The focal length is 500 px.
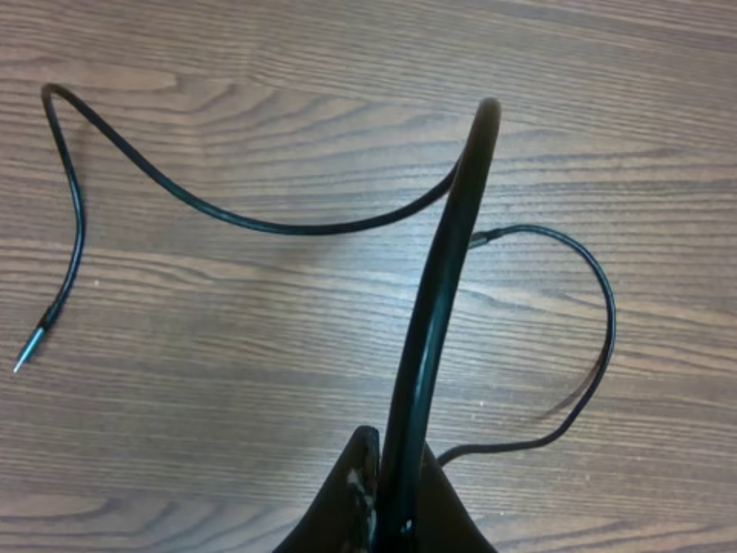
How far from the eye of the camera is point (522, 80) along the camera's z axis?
36.4 centimetres

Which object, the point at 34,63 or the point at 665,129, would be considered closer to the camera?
the point at 34,63

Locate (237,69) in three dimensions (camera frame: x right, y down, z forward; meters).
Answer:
(-0.090, -0.143, 0.349)

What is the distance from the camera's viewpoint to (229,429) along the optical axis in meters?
0.34

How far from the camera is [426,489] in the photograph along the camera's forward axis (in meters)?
0.07

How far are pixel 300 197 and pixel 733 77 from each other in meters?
0.35

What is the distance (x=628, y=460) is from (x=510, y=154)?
24.3cm

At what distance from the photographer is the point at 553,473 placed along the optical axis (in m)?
0.35

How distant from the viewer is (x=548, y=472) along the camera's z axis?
0.35 meters

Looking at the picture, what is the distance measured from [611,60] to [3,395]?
485 mm

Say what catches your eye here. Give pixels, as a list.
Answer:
- cable [433, 292]

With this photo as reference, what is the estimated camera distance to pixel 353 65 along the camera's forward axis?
35.5cm

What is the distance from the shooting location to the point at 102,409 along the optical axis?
0.33 m

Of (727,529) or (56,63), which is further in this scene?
(727,529)

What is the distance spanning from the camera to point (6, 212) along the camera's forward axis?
0.33 meters

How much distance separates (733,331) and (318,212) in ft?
1.08

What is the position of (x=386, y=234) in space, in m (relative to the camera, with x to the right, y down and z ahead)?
(0.013, -0.030, 0.352)
